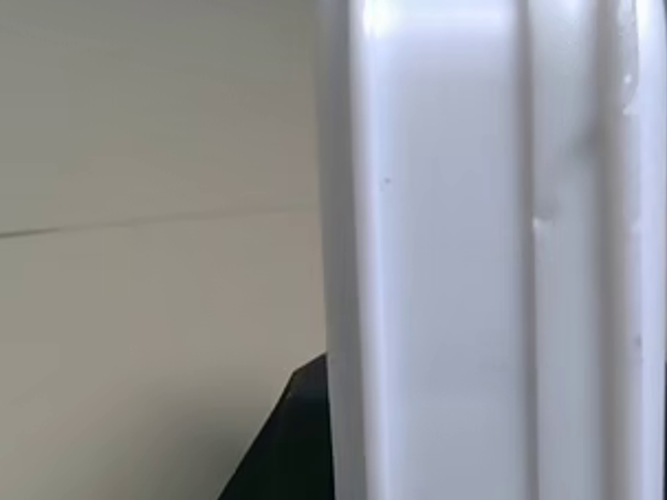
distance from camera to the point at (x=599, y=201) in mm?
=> 81 mm
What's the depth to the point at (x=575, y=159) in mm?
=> 80 mm
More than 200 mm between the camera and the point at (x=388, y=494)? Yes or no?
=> no
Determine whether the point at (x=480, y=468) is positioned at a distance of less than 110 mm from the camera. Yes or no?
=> yes
